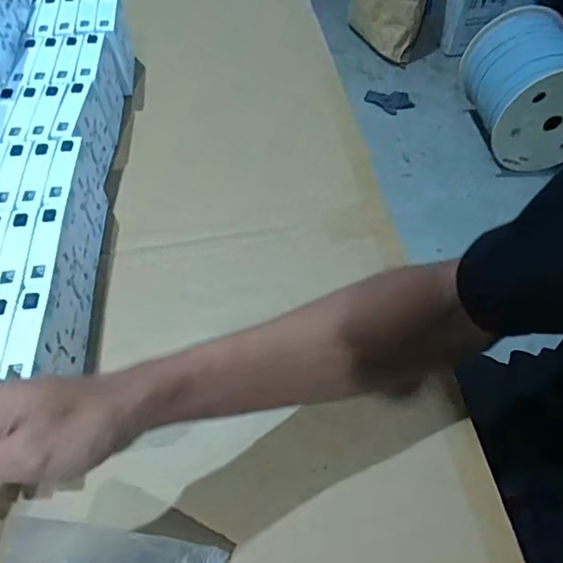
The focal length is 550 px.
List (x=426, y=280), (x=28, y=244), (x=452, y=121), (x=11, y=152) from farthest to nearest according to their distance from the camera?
(x=452, y=121) > (x=11, y=152) > (x=28, y=244) > (x=426, y=280)

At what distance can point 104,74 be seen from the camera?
60.7 cm

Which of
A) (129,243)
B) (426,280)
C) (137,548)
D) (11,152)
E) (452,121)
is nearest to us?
(137,548)

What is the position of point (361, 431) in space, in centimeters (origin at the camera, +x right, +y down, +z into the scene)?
(6.3, 11.8, 42.5)

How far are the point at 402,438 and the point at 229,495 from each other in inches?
5.42

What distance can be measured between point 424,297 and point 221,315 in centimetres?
21.0

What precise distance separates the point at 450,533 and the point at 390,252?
0.262 m

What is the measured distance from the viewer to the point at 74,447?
0.913 ft

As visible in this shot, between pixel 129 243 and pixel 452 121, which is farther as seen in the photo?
pixel 452 121

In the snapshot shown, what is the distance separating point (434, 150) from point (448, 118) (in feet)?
0.680

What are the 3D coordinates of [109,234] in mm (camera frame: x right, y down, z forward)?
(-172, -47, 564)

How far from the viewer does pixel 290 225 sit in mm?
561

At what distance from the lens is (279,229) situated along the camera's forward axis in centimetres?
56.0

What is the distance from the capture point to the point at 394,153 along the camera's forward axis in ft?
5.536

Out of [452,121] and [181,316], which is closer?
[181,316]

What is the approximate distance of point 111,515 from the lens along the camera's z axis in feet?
1.299

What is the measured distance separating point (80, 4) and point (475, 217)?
45.54 inches

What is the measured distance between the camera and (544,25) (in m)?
1.572

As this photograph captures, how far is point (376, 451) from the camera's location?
418 millimetres

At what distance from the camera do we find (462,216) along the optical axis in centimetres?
151.3

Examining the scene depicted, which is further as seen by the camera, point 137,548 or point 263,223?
point 263,223

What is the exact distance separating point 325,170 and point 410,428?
0.297 meters

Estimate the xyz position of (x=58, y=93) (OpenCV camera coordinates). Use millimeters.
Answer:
(-219, -185, 561)
